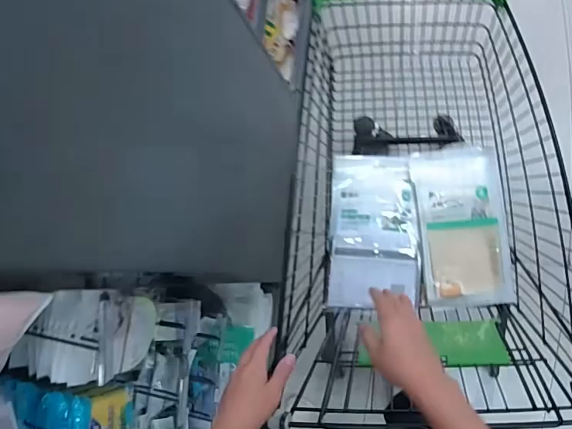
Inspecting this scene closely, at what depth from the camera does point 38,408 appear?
2.314 feet

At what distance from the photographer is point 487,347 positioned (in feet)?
2.534

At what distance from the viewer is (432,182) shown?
100.1 cm

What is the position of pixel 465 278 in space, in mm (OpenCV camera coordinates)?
(377, 124, 943)

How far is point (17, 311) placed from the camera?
54.2 cm

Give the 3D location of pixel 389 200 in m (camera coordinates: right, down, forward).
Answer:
(0.221, -0.033, 1.010)

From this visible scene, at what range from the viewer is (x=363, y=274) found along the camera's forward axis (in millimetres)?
973

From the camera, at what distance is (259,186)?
1.174 m

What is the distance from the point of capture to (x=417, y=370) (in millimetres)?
491

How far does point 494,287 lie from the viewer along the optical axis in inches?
36.35

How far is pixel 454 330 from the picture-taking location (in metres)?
0.804

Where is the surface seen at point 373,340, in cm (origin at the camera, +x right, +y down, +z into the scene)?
(10.6, 14.9, 54.9)
